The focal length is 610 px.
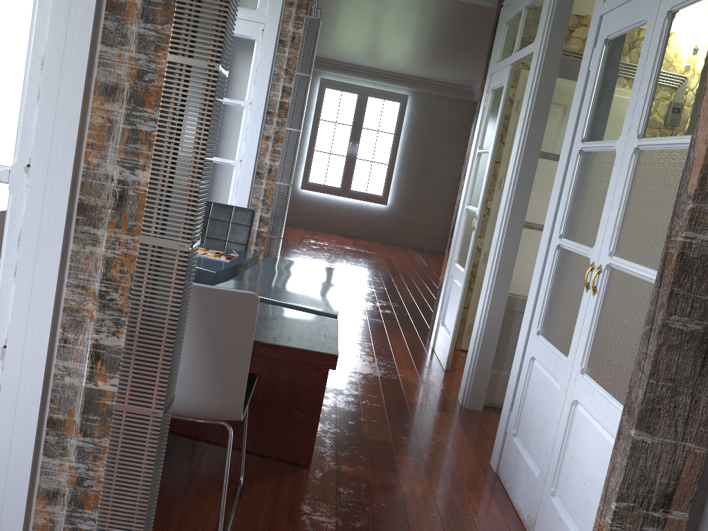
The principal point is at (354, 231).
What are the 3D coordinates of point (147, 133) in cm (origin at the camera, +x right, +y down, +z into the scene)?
(-46, -22, 135)

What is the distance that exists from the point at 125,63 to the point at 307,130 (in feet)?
31.8

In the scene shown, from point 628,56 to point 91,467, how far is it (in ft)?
7.62

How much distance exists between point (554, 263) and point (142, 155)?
1.98 meters

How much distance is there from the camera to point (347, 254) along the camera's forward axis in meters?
8.99

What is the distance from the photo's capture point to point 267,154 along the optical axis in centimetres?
446

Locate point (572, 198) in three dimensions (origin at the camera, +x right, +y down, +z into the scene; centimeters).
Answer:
(97, -14, 271)

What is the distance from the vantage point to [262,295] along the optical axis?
2824mm

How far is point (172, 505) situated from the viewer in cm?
222

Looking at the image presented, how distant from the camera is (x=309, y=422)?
2.65 meters

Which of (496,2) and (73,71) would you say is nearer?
(73,71)

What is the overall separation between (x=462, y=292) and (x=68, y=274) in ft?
10.7

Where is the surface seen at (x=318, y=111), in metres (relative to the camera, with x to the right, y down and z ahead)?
(-0.63, -2.10, 10.76)

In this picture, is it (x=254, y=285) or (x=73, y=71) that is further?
(x=254, y=285)

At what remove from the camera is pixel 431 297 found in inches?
274

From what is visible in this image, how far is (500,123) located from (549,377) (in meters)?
2.11

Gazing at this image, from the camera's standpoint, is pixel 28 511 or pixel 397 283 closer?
pixel 28 511

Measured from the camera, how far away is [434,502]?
2591mm

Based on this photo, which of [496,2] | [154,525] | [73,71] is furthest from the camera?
[496,2]

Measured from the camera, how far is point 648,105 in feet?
7.15

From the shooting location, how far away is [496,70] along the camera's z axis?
14.6 feet

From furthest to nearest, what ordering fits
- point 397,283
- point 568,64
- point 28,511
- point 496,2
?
point 397,283
point 496,2
point 568,64
point 28,511

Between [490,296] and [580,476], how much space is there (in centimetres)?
158
